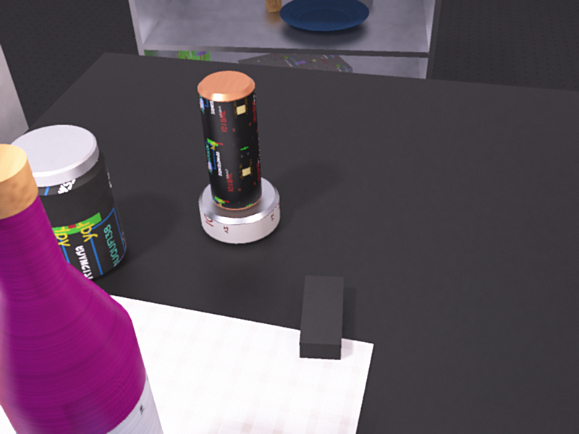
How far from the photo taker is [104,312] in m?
0.319

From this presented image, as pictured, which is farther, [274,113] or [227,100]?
[274,113]

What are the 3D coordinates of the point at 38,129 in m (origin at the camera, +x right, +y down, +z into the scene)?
(-0.236, -0.082, 0.600)

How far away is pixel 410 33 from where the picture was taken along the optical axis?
137.9 centimetres

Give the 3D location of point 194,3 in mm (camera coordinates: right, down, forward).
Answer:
(-229, -513, 1538)

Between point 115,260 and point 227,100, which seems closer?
point 227,100

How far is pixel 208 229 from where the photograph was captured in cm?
67.1

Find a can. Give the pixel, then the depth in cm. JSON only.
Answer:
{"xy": [231, 139], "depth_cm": 59.7}

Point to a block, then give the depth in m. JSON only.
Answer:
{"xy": [321, 318], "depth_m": 0.558}

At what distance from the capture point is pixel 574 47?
2.503 metres

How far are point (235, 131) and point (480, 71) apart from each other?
1.986 metres

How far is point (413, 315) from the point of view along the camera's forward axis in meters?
0.588

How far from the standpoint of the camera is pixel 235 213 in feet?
2.145

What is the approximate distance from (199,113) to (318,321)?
42.1 cm

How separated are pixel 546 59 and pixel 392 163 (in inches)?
76.37

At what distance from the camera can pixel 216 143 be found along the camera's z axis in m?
0.603

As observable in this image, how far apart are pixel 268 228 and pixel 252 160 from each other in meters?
0.082

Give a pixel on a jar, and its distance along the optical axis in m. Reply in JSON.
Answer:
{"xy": [77, 196], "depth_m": 0.568}

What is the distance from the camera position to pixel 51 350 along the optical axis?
11.72 inches

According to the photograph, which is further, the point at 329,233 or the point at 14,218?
the point at 329,233
